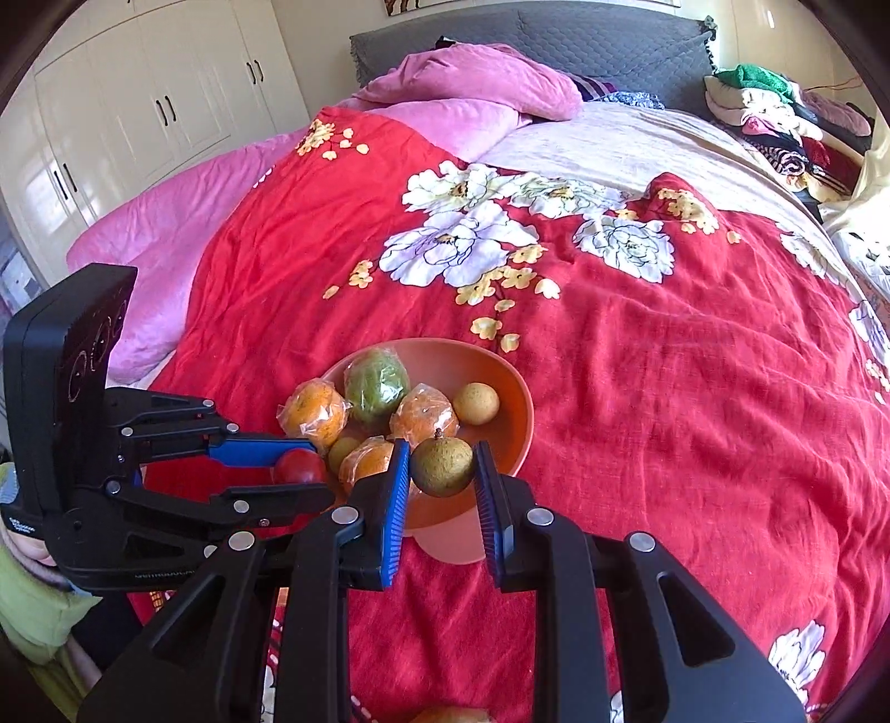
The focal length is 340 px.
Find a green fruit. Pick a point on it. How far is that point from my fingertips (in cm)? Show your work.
Where the fingertips would meet: at (443, 461), depth ≈ 12.9 cm
Green fruit: at (440, 460), depth ≈ 10.7 cm
Forward = object depth - fingertip depth = 10.7 - 12.9 = -2.2 cm
Right of the fingertips ≈ -0.1 cm
Down from the fingertips ≈ -0.6 cm
Straight-line distance = √(forward² + right² + down²) = √((-2.2)² + (-0.1)² + (-0.6)²) = 2.3 cm
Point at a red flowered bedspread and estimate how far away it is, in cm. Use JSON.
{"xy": [693, 355], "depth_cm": 18.4}
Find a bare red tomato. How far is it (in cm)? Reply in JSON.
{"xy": [298, 465], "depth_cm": 15.5}
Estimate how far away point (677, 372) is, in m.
0.185
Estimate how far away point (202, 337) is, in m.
0.345
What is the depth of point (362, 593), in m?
0.152
